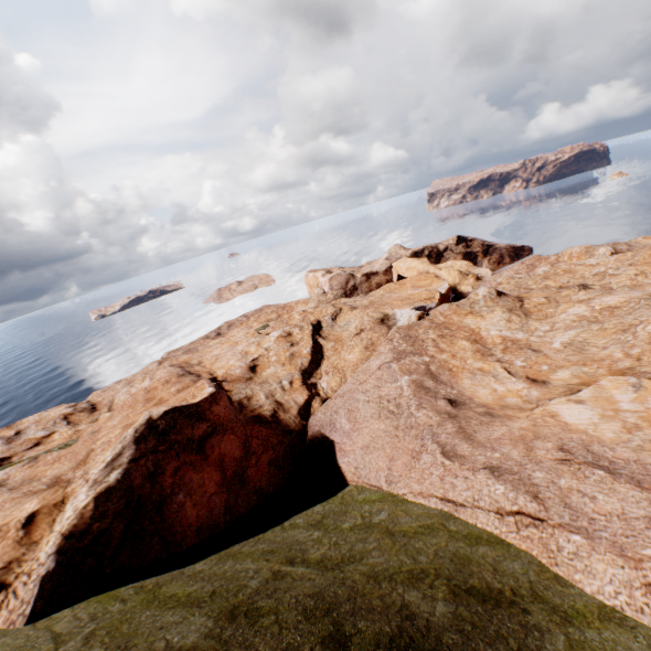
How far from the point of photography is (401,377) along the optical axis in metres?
27.5

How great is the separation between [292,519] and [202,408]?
894cm

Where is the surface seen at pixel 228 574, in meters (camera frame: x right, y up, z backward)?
(-3.44, -8.91, -12.81)

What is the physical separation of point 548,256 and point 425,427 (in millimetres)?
46799

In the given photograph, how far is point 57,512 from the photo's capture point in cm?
1462

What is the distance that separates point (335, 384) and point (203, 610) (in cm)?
2705

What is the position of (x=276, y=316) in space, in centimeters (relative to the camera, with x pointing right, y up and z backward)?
(-982, 182, -7156)

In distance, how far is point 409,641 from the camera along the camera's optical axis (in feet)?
32.2

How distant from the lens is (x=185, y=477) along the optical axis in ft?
60.7

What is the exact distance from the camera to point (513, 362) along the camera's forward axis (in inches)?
1095

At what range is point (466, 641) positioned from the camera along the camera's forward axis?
33.2ft

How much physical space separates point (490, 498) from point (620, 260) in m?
36.2

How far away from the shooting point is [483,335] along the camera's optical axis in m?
33.1

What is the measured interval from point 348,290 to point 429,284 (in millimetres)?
19990

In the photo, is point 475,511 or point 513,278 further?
point 513,278

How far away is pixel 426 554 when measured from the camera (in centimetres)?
1410

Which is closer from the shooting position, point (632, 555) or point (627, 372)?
point (632, 555)

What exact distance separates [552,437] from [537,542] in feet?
19.7

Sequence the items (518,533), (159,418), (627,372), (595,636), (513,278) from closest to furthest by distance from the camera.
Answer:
(595,636)
(518,533)
(159,418)
(627,372)
(513,278)

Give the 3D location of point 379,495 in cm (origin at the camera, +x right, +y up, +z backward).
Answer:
(310, -983, -2031)

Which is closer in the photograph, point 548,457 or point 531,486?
point 531,486

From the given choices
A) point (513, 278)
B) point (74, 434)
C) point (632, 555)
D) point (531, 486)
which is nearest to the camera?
point (632, 555)

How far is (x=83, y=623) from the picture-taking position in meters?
10.2
